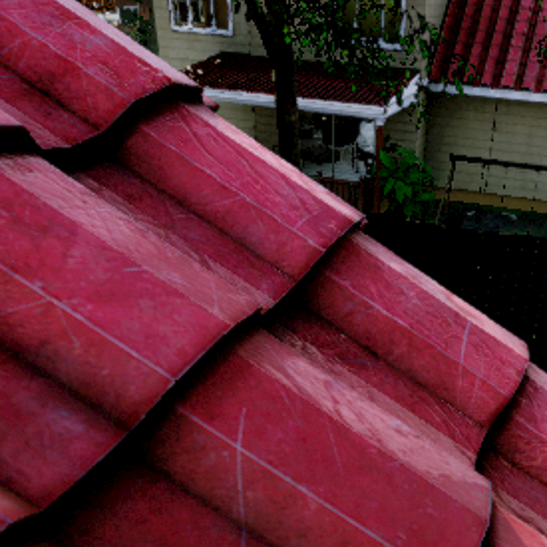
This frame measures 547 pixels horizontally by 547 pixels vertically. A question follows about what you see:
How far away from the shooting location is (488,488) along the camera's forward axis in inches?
39.9

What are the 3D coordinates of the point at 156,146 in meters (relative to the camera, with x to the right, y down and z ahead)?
(-0.23, -0.25, 1.45)

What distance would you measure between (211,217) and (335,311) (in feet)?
1.04

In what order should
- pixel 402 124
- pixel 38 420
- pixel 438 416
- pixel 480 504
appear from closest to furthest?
pixel 38 420, pixel 480 504, pixel 438 416, pixel 402 124

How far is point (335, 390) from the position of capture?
106 cm

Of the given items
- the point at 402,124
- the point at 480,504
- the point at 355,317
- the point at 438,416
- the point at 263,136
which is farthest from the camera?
the point at 263,136

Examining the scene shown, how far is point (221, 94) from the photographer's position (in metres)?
17.1

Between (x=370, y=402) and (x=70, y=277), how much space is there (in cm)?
51

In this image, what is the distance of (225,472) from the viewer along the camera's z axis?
2.95 feet

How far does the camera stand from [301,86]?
16996 mm

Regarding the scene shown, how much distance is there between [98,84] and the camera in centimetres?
146

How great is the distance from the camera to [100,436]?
88 cm

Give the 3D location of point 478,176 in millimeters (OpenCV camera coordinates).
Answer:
(6181, -2849, 18995)

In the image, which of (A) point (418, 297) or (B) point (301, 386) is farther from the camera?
(A) point (418, 297)

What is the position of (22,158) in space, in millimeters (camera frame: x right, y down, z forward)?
(-393, -172, 1179)

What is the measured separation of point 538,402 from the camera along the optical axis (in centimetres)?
134

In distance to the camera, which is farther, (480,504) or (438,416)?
(438,416)

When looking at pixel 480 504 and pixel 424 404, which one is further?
pixel 424 404

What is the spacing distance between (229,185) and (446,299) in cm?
54

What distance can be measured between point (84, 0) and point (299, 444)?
3222cm

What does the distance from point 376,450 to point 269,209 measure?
0.62 meters

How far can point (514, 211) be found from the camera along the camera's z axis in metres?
18.5

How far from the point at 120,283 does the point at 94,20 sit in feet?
2.84
